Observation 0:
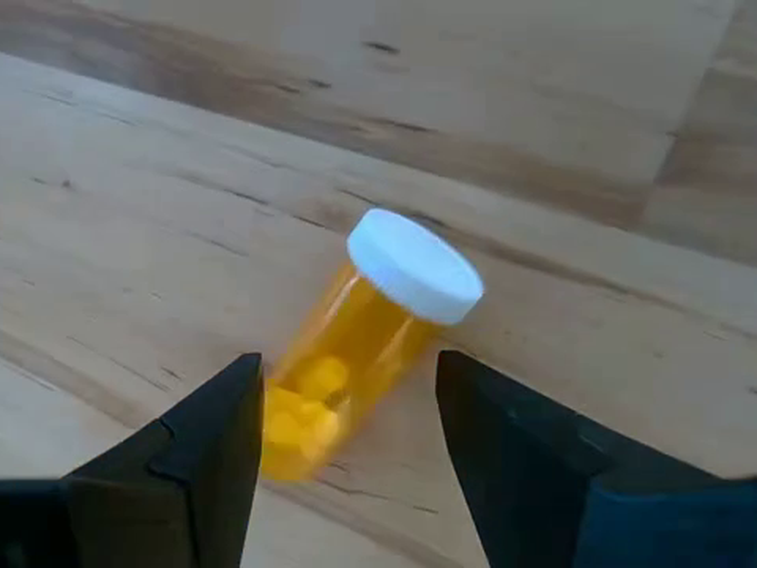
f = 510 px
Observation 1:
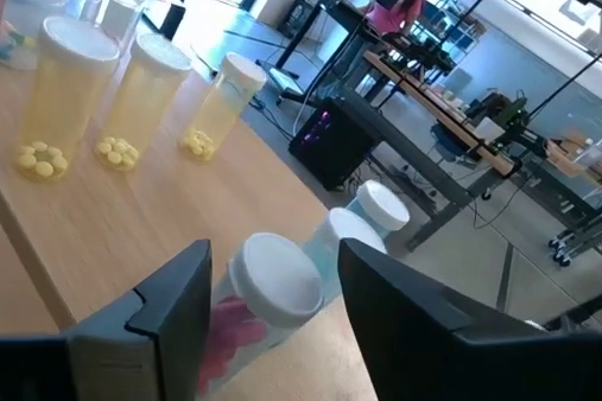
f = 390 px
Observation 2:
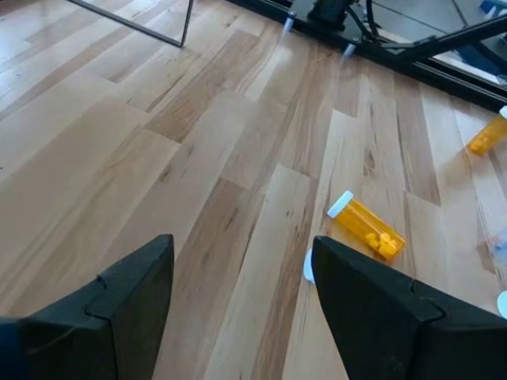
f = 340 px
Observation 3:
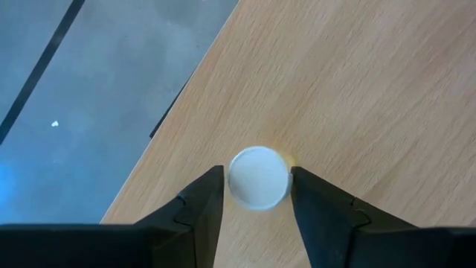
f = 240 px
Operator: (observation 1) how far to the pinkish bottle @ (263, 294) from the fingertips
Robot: 1.8 centimeters
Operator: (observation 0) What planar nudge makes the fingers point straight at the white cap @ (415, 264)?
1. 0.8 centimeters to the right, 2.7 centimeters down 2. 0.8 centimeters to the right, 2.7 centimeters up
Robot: 2
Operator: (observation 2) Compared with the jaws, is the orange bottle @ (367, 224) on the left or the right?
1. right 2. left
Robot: 1
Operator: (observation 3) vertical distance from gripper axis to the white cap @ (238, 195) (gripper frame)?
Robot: 0.1 centimeters down
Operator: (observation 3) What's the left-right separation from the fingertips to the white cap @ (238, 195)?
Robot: 1.1 centimeters to the left
